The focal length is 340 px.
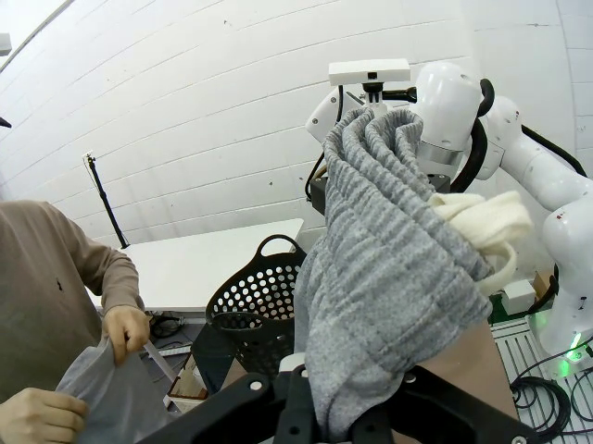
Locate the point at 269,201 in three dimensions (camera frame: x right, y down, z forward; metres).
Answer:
(-0.141, -0.137, 1.827)

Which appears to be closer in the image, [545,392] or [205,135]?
[545,392]

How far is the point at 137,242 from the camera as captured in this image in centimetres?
210.5

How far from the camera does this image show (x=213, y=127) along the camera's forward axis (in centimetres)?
172.1

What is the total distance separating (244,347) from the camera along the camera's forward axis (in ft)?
1.819

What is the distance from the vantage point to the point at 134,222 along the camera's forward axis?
2047 mm

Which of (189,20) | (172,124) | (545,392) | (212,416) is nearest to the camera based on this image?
(212,416)

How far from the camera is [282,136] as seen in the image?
5.538 feet

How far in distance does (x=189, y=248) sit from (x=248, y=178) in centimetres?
54.5

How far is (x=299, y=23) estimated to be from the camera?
146.4 cm

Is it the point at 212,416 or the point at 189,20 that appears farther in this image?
the point at 189,20

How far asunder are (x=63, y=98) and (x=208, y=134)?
1.163 m

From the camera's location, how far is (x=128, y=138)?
181.6 cm

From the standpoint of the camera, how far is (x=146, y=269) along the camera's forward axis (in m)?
1.370

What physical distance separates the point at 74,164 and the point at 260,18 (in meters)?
1.573

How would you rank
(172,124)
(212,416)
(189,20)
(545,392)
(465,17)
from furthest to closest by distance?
(172,124) > (189,20) > (465,17) > (545,392) > (212,416)

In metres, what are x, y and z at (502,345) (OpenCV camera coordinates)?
(0.540, 0.311, 0.715)

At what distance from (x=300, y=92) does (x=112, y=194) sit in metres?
1.380

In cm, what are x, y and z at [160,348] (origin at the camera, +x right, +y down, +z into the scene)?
(-97.9, 89.3, 220.3)

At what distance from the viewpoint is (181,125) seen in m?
1.742

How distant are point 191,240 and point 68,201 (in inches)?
53.27

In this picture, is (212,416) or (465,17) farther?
(465,17)

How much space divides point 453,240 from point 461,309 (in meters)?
0.017
